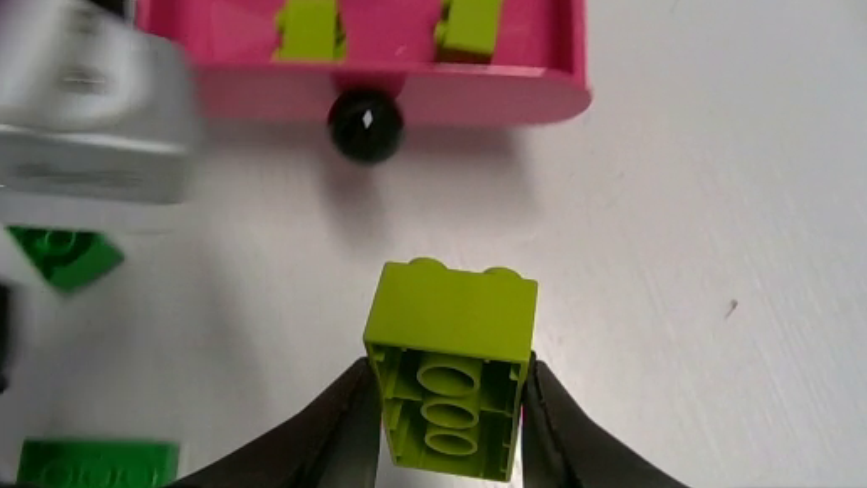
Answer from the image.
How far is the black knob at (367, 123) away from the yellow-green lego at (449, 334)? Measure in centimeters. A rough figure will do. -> around 15 cm
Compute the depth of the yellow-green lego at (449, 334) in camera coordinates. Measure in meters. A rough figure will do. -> around 0.12 m
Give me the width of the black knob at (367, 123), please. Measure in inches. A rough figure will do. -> around 1 in
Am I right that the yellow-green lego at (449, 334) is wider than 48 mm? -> no
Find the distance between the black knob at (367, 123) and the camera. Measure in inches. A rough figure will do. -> around 10 in
